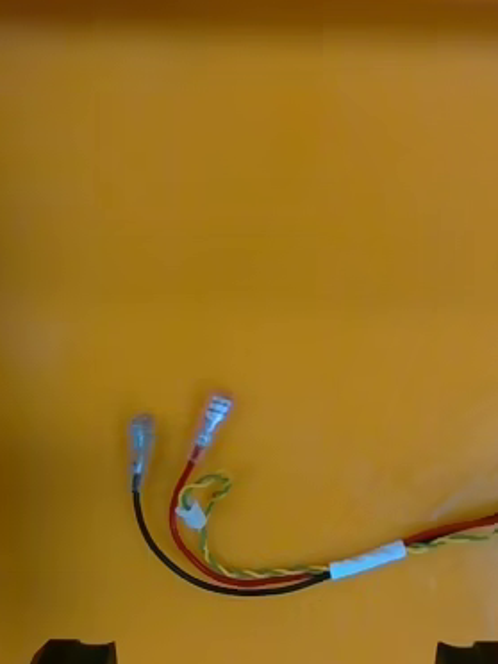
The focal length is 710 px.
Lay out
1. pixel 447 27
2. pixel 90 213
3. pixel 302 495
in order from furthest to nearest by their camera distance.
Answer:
1. pixel 302 495
2. pixel 90 213
3. pixel 447 27

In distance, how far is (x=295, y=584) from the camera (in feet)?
0.720

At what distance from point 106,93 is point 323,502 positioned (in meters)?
0.129

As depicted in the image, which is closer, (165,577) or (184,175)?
(184,175)

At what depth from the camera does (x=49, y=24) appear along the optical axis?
16.8cm

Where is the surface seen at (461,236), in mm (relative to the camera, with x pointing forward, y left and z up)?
(179, -55, 25)

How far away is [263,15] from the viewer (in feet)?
0.538

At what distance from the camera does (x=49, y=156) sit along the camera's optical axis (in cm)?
18.0

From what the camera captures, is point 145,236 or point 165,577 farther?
point 165,577

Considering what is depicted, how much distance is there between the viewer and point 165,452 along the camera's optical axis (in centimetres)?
20.7

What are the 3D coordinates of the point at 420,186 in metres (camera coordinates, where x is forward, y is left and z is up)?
(0.176, -0.043, 0.037)

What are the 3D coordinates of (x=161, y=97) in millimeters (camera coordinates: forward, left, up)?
(172, 21, 58)

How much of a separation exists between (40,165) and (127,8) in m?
0.044

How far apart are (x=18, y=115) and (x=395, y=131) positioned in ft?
0.307

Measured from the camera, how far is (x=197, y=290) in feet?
0.621

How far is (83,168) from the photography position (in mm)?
180

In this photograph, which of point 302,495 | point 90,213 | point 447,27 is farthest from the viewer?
point 302,495

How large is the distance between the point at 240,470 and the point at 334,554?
4.1 cm

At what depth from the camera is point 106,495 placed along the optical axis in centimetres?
21.3

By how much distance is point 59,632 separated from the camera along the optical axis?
23.3 centimetres

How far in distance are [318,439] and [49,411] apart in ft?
0.255

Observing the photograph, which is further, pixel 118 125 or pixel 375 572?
pixel 375 572
